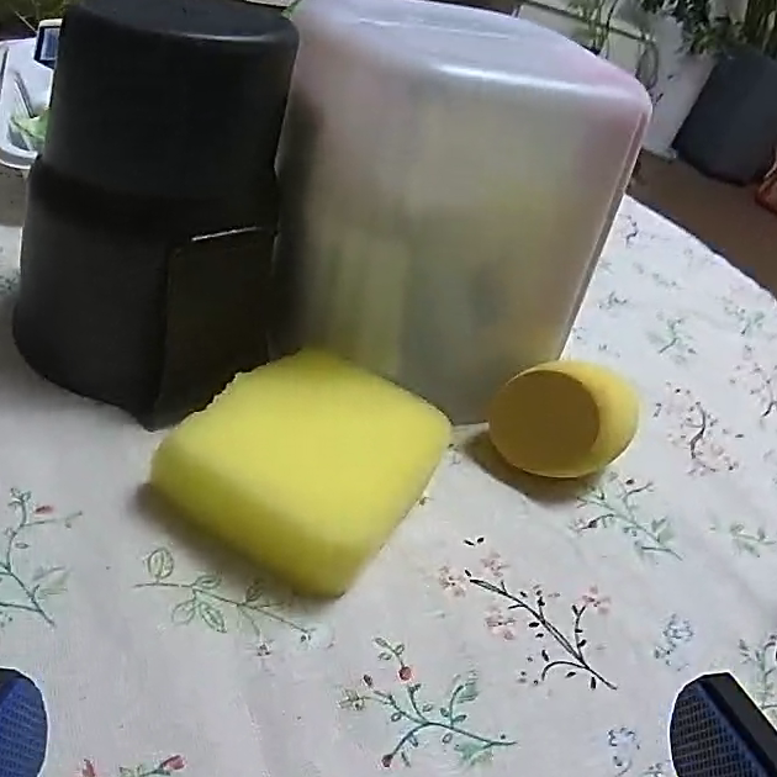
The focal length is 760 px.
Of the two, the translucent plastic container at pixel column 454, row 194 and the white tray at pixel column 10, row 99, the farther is the white tray.
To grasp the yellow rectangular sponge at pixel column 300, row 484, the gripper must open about 5.8 cm.
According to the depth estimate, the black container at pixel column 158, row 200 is 18.8 cm from the camera.
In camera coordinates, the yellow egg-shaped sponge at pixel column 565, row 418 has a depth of 23.3 cm.
